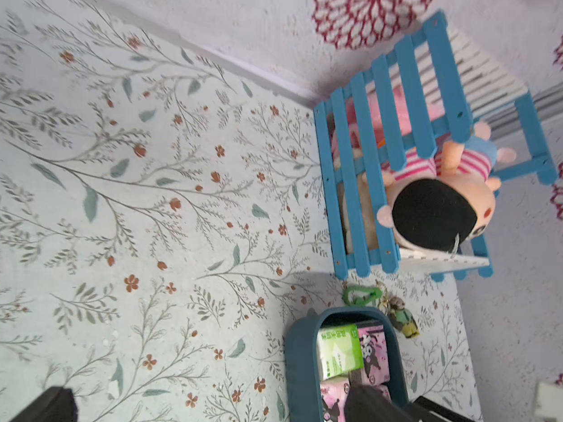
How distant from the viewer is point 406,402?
0.43 meters

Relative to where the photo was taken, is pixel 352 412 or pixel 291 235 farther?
pixel 291 235

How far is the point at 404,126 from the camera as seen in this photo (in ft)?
1.62

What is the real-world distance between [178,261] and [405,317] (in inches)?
16.62

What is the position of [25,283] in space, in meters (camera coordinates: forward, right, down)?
(0.236, -0.238, 0.063)

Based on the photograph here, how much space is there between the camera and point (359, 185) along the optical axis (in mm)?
518

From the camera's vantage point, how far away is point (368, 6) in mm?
501

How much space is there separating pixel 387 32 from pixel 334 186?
24.2cm

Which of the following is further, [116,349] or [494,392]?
[494,392]

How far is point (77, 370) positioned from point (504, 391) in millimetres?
807

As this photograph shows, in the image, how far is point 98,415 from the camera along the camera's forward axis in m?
0.25

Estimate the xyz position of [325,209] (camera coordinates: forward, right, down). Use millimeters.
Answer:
(548, 68, 0)

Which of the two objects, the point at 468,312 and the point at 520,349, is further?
the point at 468,312

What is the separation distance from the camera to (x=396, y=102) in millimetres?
516

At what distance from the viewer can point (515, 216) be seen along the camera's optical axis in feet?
2.54

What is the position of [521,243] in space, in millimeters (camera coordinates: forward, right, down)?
(755, 490, 69)

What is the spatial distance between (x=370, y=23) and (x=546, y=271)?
0.57 metres

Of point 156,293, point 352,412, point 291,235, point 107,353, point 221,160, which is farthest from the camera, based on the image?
point 291,235

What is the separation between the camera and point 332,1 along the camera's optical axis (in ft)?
1.58

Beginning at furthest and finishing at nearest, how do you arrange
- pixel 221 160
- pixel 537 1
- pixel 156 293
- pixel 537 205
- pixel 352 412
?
pixel 537 205 > pixel 537 1 > pixel 221 160 > pixel 156 293 > pixel 352 412

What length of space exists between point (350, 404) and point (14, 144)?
0.36 m

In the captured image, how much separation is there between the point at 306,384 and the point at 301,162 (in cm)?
32.7

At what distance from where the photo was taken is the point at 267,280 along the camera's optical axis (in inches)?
16.66
